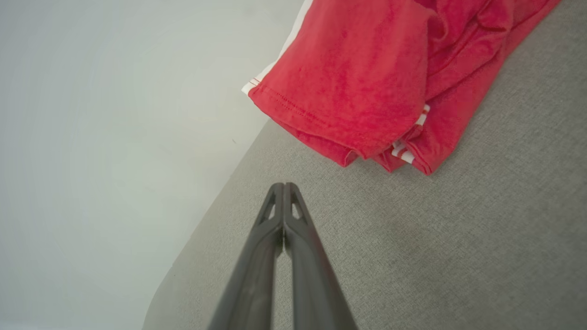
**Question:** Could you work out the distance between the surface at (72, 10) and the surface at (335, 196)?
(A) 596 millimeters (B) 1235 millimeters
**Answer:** (A) 596 millimeters

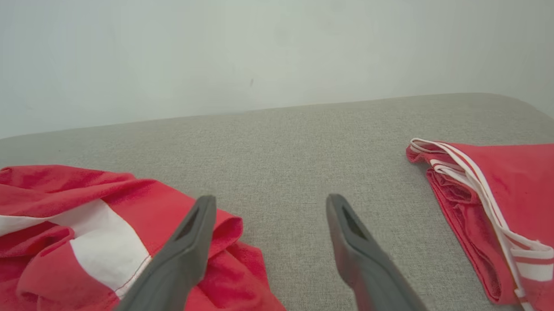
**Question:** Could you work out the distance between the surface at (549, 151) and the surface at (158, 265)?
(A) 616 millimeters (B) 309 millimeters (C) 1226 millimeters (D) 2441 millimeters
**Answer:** (B) 309 millimeters

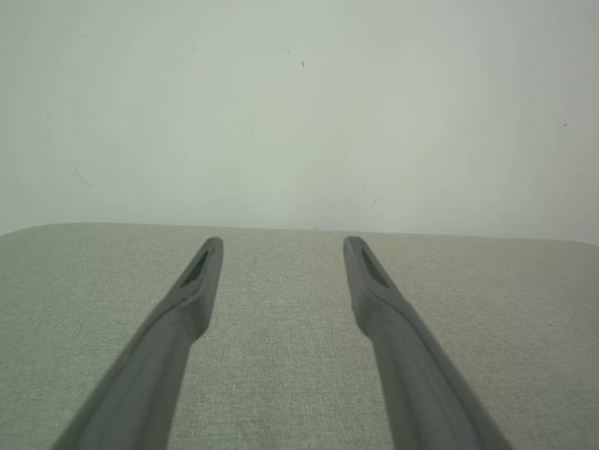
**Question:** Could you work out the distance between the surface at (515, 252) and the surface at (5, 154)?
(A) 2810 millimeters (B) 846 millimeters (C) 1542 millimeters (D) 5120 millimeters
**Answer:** (B) 846 millimeters

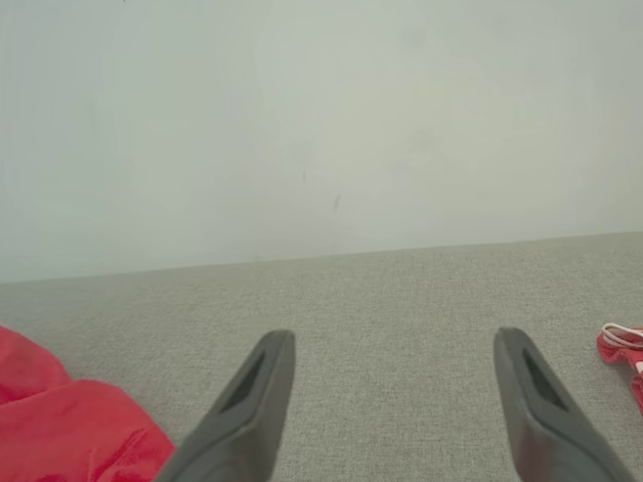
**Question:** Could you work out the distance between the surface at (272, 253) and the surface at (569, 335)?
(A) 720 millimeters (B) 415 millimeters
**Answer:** (B) 415 millimeters

